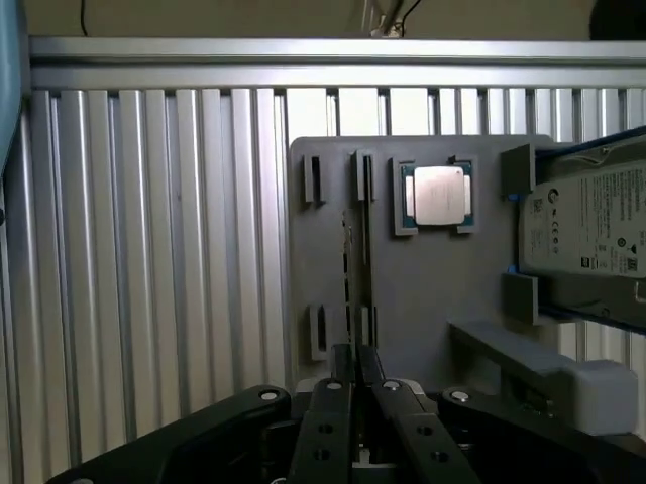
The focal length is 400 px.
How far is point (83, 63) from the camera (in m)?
0.285
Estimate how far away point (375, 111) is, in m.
0.304
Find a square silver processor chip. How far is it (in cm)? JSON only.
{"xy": [440, 202], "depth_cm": 28.8}
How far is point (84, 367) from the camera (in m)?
0.289
